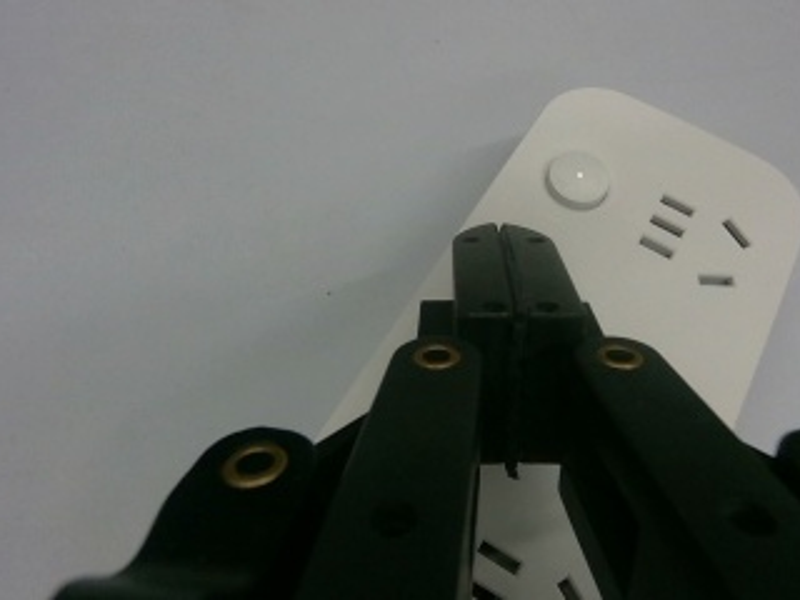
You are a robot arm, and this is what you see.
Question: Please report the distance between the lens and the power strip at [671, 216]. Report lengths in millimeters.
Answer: ~124 millimetres.

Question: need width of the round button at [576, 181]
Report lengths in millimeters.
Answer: ~15 millimetres.

